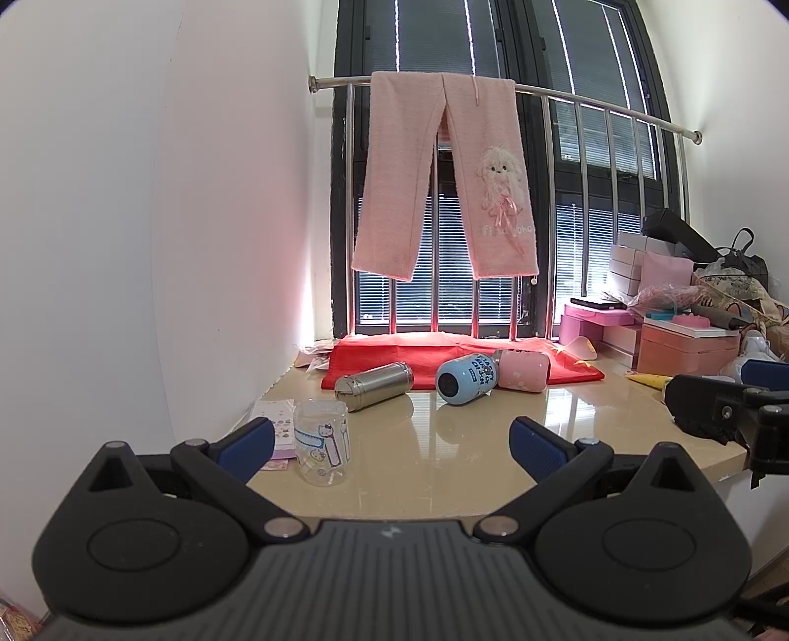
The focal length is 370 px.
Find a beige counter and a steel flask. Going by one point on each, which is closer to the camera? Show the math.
Beige counter: at (444, 452), depth ≈ 49.8 cm
Steel flask: at (373, 385), depth ≈ 66.6 cm
Comparison: 49.8 < 66.6
Answer: beige counter
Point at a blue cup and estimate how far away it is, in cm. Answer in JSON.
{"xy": [465, 379], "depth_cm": 64.2}
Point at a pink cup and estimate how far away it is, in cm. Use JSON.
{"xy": [523, 370], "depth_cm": 70.2}
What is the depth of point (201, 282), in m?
0.469
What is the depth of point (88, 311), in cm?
24.5
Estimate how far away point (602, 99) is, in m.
1.131
